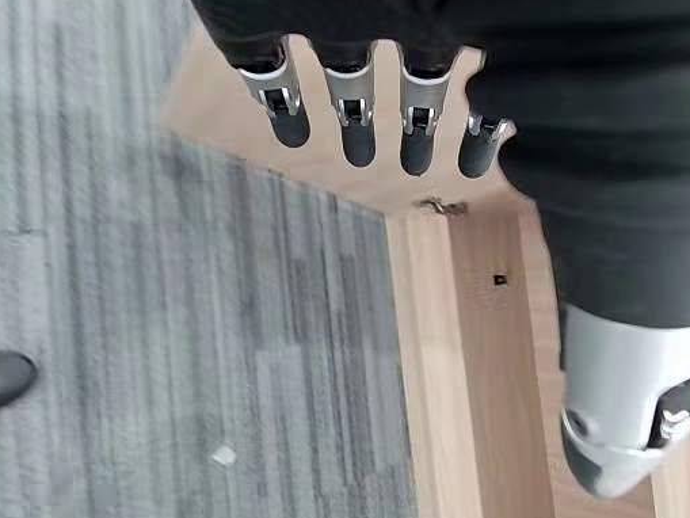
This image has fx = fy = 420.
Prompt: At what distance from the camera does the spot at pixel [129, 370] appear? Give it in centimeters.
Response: 56.5 cm

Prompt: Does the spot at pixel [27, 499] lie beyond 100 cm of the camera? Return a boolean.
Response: False

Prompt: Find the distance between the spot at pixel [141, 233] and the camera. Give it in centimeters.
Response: 58.7 cm

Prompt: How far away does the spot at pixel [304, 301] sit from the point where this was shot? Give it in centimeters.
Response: 70.6 cm

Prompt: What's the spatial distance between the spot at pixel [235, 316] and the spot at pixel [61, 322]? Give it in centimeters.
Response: 20.3 cm

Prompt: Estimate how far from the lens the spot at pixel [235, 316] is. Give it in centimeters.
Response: 64.2 cm

